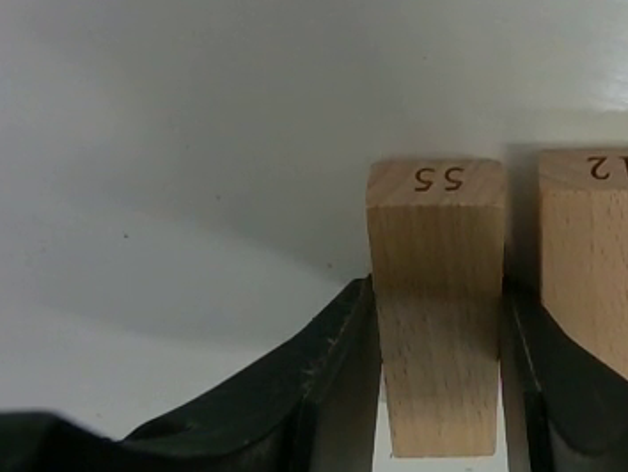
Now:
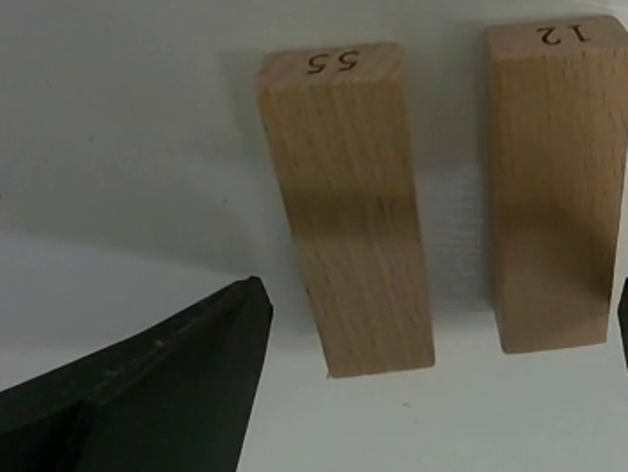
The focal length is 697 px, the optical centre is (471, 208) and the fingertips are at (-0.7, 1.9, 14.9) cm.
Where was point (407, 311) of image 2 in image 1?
[476, 405]
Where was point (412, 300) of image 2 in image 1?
[483, 397]
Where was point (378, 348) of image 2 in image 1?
[443, 435]
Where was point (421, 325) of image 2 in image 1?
[487, 418]
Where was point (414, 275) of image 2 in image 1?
[488, 375]
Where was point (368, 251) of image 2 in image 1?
[448, 351]
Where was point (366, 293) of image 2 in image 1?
[440, 388]
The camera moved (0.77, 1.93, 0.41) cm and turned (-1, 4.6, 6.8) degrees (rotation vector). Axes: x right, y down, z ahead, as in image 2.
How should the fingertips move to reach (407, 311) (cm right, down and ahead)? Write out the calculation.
In image 1: (476, 405)
Lens distortion: small
Corrected for the turn = (476, 405) rotated by (1, -4.6, -6.8) degrees = (443, 394)
Parallax in y = 394 − 311 = 83 px
Pixels from centre = 394 − 208 = 186 px
Depth = (focal length × move down − pixels from centre × move ahead) / parallax = (697 × 1.93 − 186 × 0.41) / 83 = (1345.21 − 76.26) / 83 = 1268.95 / 83 = 15.3 cm
Right of the camera = (x − centre x) × depth / focal length = (407 − 471) × 15.3 / 697 = -1.4 cm
Down from the camera = (y − centre y) × depth / focal length = (311 − 208) × 15.3 / 697 = 2.3 cm
From the fingertips = (right, down, depth) − fingertips = (-1.4, 2.3, 15.3) − (-0.7, 1.9, 14.9) = (-0.7, 0.4, 0.4) cm
If I closed now, would that point be between the fingertips? yes
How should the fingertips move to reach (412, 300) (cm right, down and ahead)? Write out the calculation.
In image 1: (483, 397)
Lens distortion: small
Corrected for the turn = (483, 397) rotated by (1, -4.6, -6.8) degrees = (449, 385)
Parallax in y = 385 − 300 = 85 px
Pixels from centre = 385 − 208 = 177 px
Depth = (focal length × move down − pixels from centre × move ahead) / parallax = (697 × 1.93 − 177 × 0.41) / 85 = (1345.21 − 72.57) / 85 = 1272.64 / 85 = 15.0 cm
Right of the camera = (x − centre x) × depth / focal length = (412 − 471) × 15.0 / 697 = -1.3 cm
Down from the camera = (y − centre y) × depth / focal length = (300 − 208) × 15.0 / 697 = 2.0 cm
From the fingertips = (right, down, depth) − fingertips = (-1.3, 2.0, 15.0) − (-0.7, 1.9, 14.9) = (-0.6, 0.1, 0.1) cm
If I closed now, would that point be between the fingertips? yes
